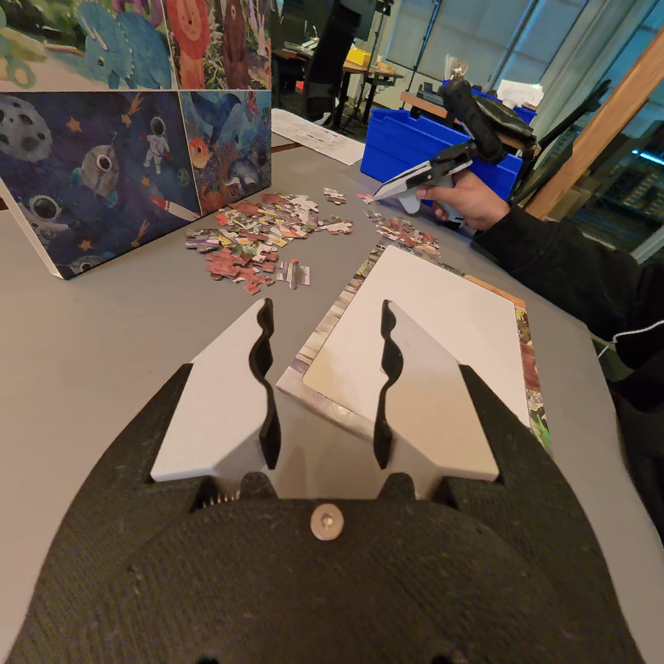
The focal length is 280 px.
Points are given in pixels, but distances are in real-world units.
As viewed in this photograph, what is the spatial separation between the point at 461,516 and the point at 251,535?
38 mm

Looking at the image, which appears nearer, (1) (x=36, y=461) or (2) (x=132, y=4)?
(1) (x=36, y=461)

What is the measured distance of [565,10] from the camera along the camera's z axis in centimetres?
394.6

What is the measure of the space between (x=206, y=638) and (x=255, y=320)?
3.59 inches

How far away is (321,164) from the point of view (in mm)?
549

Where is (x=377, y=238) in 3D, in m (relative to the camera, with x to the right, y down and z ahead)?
(0.065, -0.133, 0.397)

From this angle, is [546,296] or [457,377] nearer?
[457,377]

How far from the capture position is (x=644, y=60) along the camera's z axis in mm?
1752

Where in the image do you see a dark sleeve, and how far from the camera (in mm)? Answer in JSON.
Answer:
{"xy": [574, 269], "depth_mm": 386}

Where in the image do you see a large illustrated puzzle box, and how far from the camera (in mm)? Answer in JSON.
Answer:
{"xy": [118, 162], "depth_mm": 216}

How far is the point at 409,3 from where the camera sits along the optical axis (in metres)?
4.294

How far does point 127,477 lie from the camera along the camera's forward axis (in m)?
0.061

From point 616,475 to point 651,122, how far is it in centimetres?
619.1

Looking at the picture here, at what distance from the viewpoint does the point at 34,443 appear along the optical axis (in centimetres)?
14.1

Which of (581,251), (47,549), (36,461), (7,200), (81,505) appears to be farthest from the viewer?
(581,251)

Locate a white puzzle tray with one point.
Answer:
[431, 323]

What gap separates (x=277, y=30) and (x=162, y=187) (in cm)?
30.3

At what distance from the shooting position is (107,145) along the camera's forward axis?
20.5 cm

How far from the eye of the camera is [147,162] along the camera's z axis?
0.778 feet

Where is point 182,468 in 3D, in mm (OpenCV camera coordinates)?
(-34, 31, 62)
